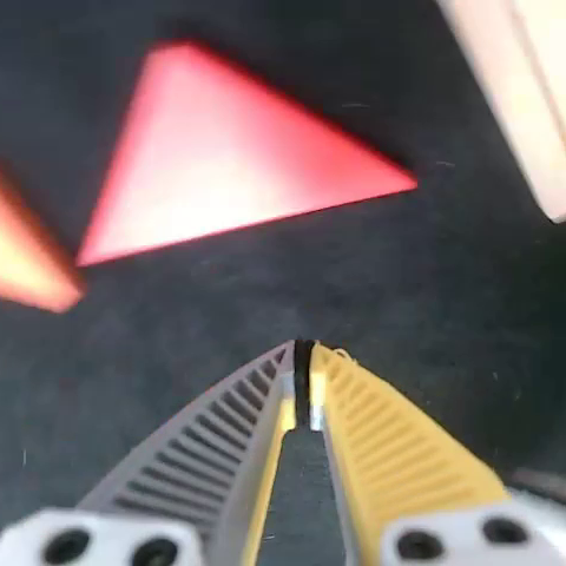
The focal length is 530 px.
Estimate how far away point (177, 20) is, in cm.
13.3
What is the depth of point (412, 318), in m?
0.19
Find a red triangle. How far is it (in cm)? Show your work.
Location: (219, 153)
Endpoints: (206, 52), (247, 225)
Apparent size = sqrt((247 - 206)^2 + (225 - 52)^2) = 178 px
Actual size: about 4.8 cm
Depth = focal length * actual size / apparent size = 530 * 4.8 / 178 = 14.3 cm
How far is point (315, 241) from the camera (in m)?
0.17
